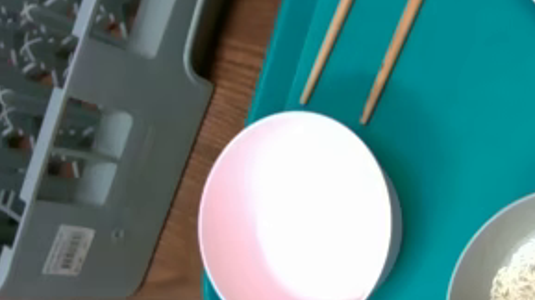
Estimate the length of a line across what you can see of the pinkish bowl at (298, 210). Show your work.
True span ≈ 11.4 cm
Edge pixels: (223, 152), (367, 296)
Span in the image = √((367 − 223)² + (296 − 152)²) = 204 px
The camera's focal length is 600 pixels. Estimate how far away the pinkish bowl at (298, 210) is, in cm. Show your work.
Distance = focal length × true span ÷ span in the image = 600 × 11.4 ÷ 204 = 33.5 cm
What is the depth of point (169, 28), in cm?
35.3
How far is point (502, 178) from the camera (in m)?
0.318
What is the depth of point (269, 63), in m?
0.367
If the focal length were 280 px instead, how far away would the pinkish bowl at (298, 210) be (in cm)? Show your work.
Distance = focal length × true span ÷ span in the image = 280 × 11.4 ÷ 204 = 15.6 cm
